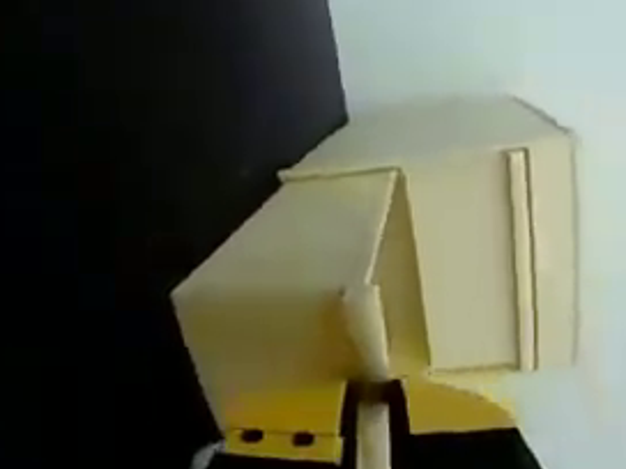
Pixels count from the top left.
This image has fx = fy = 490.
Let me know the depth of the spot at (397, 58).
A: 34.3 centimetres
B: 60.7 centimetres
A

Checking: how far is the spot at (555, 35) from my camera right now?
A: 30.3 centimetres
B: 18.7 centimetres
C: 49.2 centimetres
A

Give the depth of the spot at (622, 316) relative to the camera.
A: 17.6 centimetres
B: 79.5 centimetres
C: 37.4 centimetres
C

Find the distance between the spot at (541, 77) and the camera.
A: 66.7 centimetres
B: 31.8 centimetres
B

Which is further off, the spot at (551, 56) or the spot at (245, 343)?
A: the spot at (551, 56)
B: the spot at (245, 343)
A

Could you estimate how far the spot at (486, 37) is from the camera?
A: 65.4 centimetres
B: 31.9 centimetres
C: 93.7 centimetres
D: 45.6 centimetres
B

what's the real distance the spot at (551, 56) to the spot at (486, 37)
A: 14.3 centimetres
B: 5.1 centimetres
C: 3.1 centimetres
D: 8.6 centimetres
B

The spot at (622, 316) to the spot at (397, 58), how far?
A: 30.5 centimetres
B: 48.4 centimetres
A

